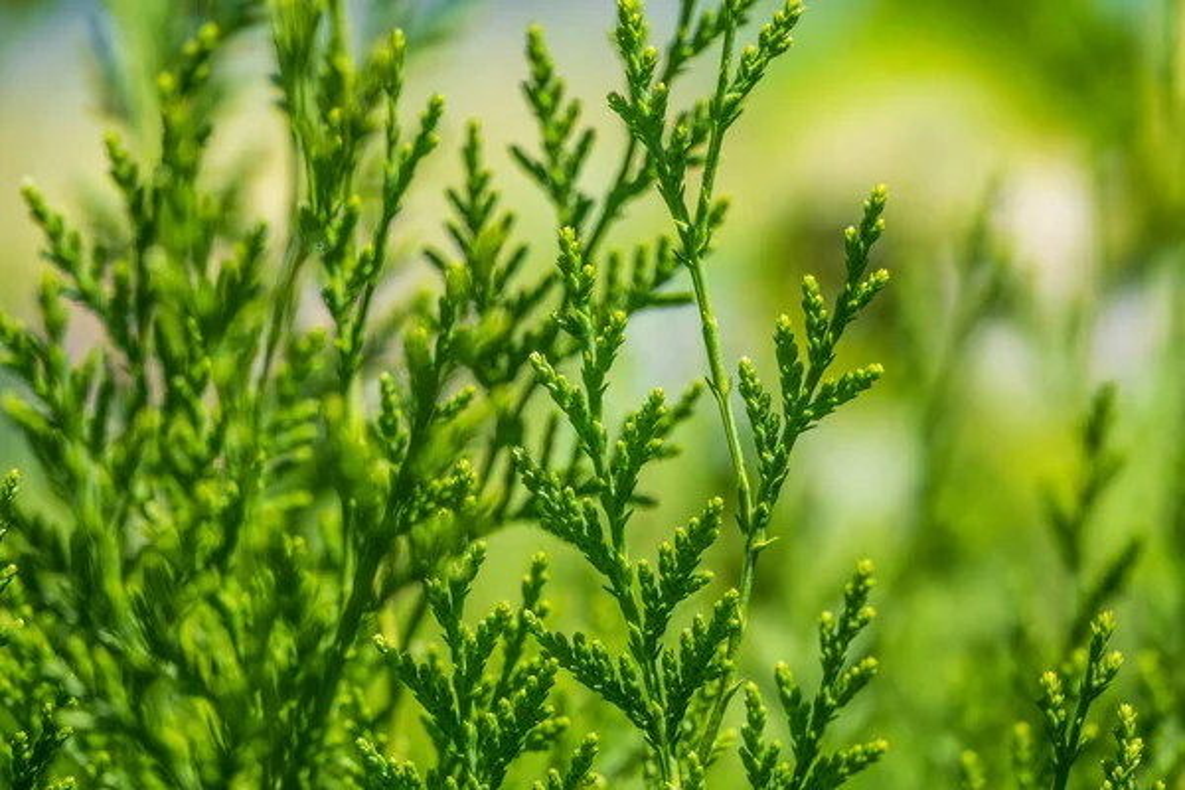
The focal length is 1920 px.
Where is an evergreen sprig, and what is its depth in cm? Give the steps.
Pixel: (603, 538)
Endpoints: (563, 230), (678, 783)
Size in the image = √((678 - 563)² + (783 - 230)²) = 565 px
Physical size ≈ 8.0 cm
Depth = focal length × physical size / size in the image = 1920 × 8.0 / 565 = 27.2 cm
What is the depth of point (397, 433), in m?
0.297
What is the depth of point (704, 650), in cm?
26.7
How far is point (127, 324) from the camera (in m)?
0.339
